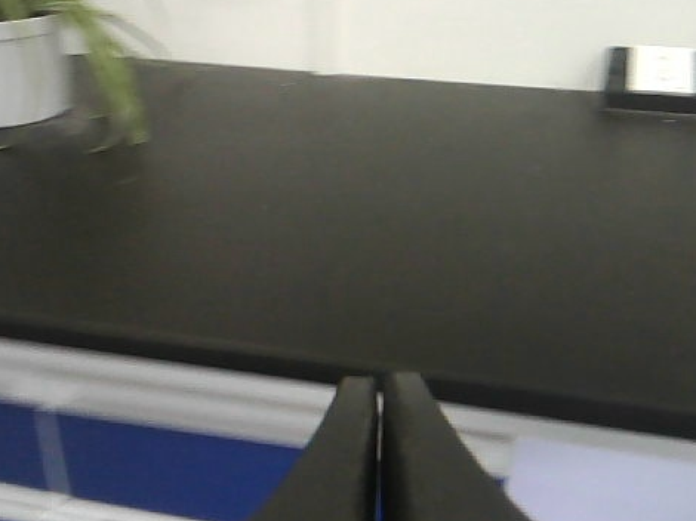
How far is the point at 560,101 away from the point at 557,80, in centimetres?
6.9cm
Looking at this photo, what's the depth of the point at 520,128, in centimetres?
93.9cm
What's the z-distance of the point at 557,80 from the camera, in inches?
43.1in
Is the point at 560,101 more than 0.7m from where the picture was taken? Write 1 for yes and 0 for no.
1
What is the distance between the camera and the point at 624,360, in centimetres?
51.7cm
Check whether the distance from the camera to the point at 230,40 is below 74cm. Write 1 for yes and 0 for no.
0
